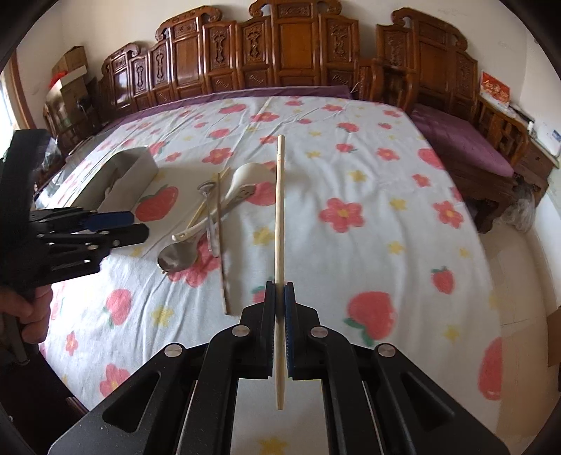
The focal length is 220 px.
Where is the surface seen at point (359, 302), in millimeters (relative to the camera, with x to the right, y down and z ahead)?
(74, 61, 184)

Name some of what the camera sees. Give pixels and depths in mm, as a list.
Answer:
- flowered cloth (368, 175): 293 mm
- chopstick (279, 210): 138 mm

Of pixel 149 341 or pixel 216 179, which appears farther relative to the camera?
pixel 216 179

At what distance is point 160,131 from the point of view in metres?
0.492

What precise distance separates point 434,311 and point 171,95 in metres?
1.674

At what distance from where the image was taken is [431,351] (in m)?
0.143

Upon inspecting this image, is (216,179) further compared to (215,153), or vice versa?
(215,153)

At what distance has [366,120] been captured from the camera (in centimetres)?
42.3

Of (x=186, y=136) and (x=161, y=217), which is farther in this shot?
(x=186, y=136)

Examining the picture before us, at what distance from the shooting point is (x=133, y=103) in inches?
45.79

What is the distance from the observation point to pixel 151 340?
0.170 meters

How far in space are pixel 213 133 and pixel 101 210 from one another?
292 millimetres

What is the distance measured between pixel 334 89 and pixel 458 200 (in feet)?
3.092

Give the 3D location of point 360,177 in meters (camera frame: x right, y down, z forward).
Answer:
(0.118, -0.084, 0.290)

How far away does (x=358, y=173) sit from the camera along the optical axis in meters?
0.296

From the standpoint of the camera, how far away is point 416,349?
0.148 meters

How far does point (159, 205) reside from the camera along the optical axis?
0.288 meters

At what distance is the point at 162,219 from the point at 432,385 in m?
0.316
